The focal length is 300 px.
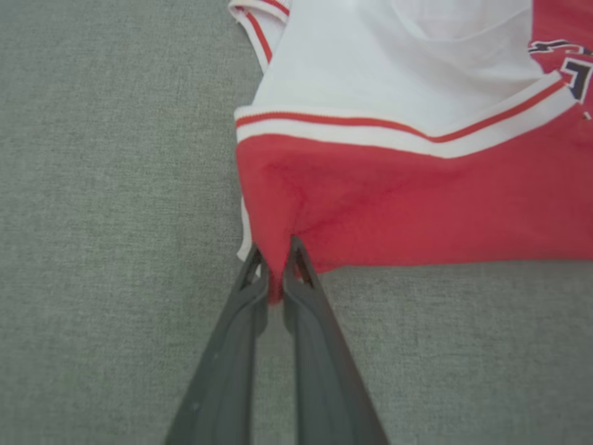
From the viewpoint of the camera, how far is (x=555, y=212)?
133 millimetres

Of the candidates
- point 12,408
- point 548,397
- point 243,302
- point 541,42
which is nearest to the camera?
point 243,302

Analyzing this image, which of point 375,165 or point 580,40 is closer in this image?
point 375,165

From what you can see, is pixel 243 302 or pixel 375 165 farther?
pixel 375 165

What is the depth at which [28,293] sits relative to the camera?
0.356 ft

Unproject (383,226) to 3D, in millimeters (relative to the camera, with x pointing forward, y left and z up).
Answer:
(125, -34, -2)

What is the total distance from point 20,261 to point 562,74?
0.850 ft

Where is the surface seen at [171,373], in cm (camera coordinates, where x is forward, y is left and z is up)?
(10.7, 4.6, -5.5)

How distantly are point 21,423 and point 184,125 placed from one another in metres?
0.132

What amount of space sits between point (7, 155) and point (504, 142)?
0.738 feet

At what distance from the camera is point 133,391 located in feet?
0.343

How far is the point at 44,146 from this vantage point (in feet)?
0.415

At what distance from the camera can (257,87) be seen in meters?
0.144

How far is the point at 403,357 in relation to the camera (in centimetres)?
11.7

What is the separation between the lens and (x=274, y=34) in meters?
0.152

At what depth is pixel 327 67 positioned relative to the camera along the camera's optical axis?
13.5 centimetres

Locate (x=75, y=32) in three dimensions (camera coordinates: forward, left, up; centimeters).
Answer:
(15.0, 12.3, 10.6)

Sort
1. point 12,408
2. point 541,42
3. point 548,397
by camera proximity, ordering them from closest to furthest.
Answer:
point 12,408, point 548,397, point 541,42

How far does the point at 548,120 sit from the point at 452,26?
60 millimetres

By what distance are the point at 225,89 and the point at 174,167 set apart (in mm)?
47

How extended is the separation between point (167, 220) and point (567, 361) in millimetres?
170

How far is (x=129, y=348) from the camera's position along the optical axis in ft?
0.353
